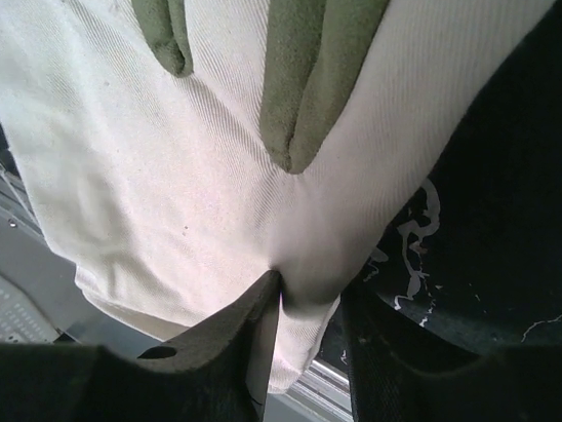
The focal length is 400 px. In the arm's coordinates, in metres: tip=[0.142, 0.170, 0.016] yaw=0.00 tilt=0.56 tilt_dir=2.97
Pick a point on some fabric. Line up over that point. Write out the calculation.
Fabric: pixel (324, 17)
Going straight down, the gripper lands at: (310, 278)
Error right in the picture ≈ 0.008 m
Error up in the picture ≈ 0.094 m
Picture right, in the arm's axes = (cos(yaw), sin(yaw)) = (cos(0.00), sin(0.00)) = (1.000, 0.000)
Picture up, in the arm's axes = (-sin(yaw), cos(yaw)) = (0.000, 1.000)
Move = error right · picture right + error up · picture up = 0.008 · (1.000, 0.000) + 0.094 · (0.000, 1.000) = (0.008, 0.094) m
Goal = tip + move = (0.142, 0.170) + (0.008, 0.094) = (0.150, 0.264) m
Length of the move = √(0.008² + 0.094²) = 0.094 m
Lined up before the move (within 0.02 m)? 0.094 ≥ 0.02, so no
